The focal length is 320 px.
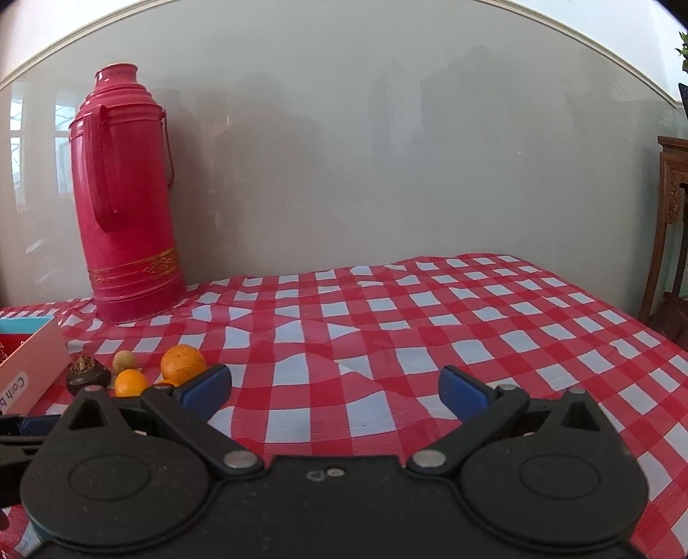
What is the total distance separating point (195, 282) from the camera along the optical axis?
0.509 meters

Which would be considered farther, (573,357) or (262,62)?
(262,62)

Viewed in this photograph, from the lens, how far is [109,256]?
1.090 ft

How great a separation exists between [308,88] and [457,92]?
0.849 ft

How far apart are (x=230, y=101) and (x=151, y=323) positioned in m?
0.352

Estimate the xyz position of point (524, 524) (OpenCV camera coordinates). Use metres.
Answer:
(0.030, 0.037, 0.034)

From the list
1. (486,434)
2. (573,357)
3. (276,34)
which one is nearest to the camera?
(486,434)

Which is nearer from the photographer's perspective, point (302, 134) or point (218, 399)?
point (218, 399)

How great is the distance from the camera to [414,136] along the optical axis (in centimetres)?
47.6

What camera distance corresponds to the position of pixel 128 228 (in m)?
0.335

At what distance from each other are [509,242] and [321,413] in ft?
1.716

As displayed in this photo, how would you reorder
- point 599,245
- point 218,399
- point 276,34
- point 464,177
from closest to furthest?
point 218,399 → point 276,34 → point 464,177 → point 599,245

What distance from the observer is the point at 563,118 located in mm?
479

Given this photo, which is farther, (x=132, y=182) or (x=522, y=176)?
(x=522, y=176)

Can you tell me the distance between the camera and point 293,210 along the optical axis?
49.5cm

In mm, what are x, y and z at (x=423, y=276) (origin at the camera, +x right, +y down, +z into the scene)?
(127, -23, 455)

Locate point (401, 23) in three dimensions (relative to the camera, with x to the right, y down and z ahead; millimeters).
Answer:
(113, -462, 399)

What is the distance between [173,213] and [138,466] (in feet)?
1.661

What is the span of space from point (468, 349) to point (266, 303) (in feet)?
0.800

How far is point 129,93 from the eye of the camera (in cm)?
28.9

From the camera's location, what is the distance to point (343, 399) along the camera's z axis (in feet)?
0.743

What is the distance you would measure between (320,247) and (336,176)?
120 mm

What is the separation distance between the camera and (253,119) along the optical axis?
0.438 m
